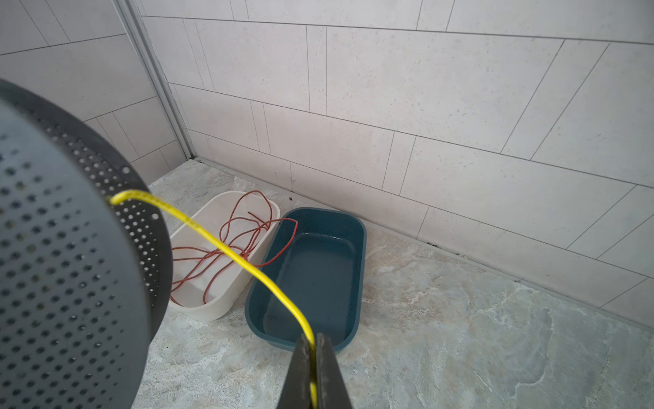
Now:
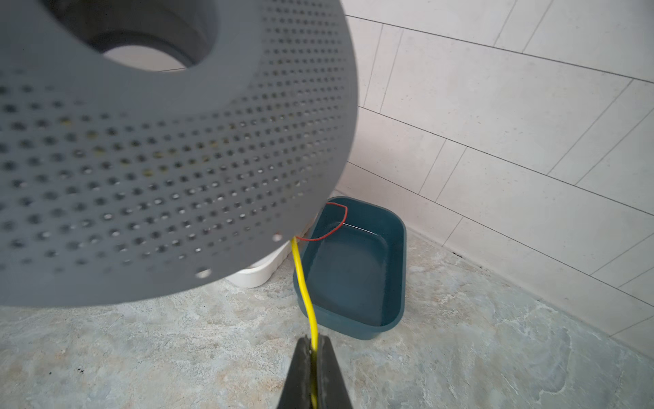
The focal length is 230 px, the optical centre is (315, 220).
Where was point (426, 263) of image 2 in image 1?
[396, 261]
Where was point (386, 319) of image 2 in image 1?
[347, 332]
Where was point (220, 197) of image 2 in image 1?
moved
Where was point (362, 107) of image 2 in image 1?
[309, 112]
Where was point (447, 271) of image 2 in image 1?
[419, 266]
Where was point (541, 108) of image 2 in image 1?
[479, 86]
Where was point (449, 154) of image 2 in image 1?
[401, 146]
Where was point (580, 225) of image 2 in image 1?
[545, 199]
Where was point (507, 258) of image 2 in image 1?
[481, 241]
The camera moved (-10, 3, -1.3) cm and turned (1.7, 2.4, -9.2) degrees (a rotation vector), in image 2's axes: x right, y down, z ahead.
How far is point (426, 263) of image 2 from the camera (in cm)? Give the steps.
Match in image 1: (396, 261)
Lens distortion: small
Without the rotation = (396, 261) rotated by (-1.7, -2.4, 9.2) degrees = (378, 279)
Shift in x = 378 - 426 = -48 px
Pixels from centre = 378 - 315 = 63 px
Depth = (focal length * move right - pixels from centre * move ahead) / shift = (230 * (-10) - 63 * (-1.3)) / (-48) = (-2300 - (-81.9)) / (-48) = -2218.1 / (-48) = 46.2 cm
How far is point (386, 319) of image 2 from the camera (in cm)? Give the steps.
Match in image 1: (347, 332)
Lens distortion: small, but non-square pixels can throw off triangulation
Depth ≈ 35.2 cm
